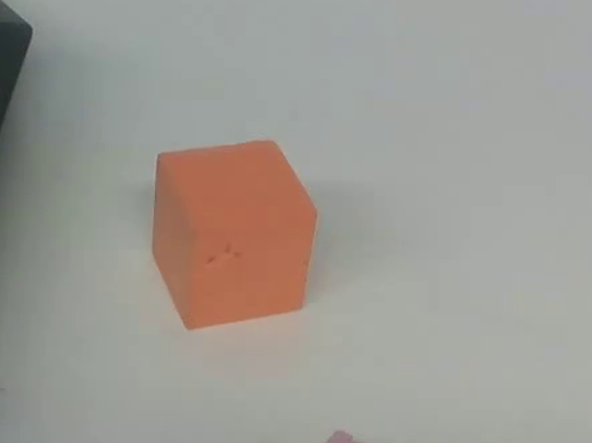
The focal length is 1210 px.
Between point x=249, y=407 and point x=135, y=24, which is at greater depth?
Point x=135, y=24
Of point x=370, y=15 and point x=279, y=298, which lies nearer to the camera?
Point x=279, y=298
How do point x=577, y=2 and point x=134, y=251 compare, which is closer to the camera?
Point x=134, y=251
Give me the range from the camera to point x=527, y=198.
15.2 inches
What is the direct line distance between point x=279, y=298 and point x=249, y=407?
1.4 inches
